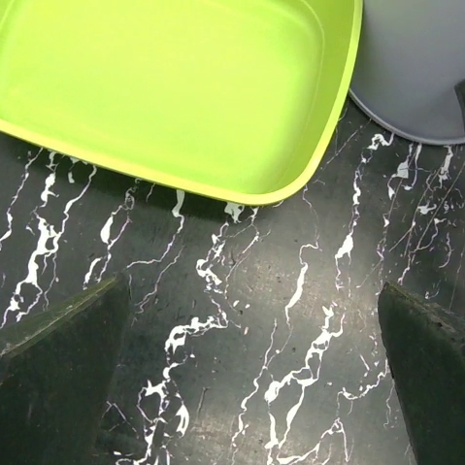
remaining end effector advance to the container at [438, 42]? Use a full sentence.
Along where the gripper points, the separation between its tips and the container at [438, 42] is 26.0 cm.

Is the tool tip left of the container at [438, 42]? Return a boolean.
True

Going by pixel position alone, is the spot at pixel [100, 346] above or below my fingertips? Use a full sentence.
The spot at pixel [100, 346] appears below the fingertips in the shot.

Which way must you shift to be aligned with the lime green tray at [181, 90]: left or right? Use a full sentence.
Aligning the TCP with the lime green tray at [181, 90] requires a shift to the left.

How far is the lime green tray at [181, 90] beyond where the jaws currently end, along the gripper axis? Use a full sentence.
Moving straight along its axis, the tool tip reaches the level of the lime green tray at [181, 90] after 32.0 cm.

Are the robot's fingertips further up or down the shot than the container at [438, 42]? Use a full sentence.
The robot's fingertips are further down in the shot.

